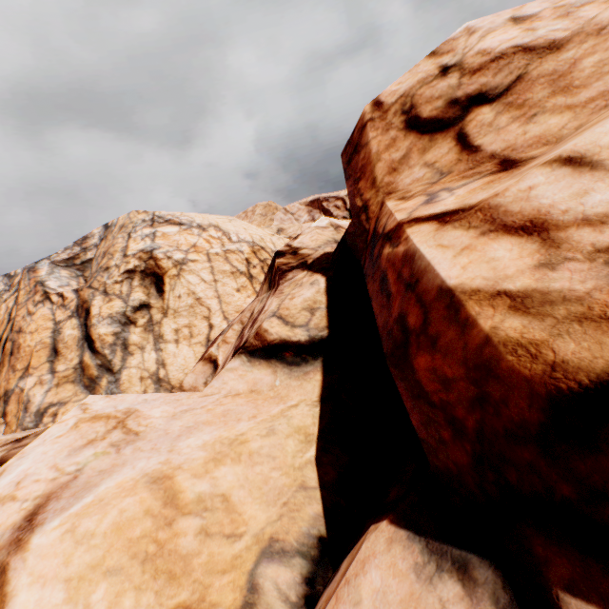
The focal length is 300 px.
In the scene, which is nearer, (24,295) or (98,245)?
(24,295)

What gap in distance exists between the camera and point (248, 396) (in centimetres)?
492

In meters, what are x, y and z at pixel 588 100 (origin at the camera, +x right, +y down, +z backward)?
(2.75, -1.98, -2.95)

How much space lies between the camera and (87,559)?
9.44 ft

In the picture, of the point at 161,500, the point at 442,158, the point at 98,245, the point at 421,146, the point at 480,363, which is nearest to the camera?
the point at 480,363

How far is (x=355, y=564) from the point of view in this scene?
7.51 feet

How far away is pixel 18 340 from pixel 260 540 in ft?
60.3

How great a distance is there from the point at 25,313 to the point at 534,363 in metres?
21.2

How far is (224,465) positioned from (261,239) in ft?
51.5

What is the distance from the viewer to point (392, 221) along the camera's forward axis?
11.8ft

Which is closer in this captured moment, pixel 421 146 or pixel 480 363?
pixel 480 363

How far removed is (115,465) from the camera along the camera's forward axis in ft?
12.4

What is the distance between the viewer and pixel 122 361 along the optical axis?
14141 mm

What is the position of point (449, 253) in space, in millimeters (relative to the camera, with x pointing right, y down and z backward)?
(1106, -388, -2320)

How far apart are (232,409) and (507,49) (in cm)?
617

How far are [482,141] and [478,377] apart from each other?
3184 mm

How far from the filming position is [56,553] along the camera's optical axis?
2.87 m

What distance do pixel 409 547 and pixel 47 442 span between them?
16.0 ft

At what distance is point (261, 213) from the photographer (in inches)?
3002

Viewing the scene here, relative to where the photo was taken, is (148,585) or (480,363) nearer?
(480,363)

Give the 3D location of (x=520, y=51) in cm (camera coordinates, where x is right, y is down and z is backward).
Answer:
(270, -316, -381)

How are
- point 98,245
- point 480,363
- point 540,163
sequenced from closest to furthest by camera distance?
point 480,363
point 540,163
point 98,245

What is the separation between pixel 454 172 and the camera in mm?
3785
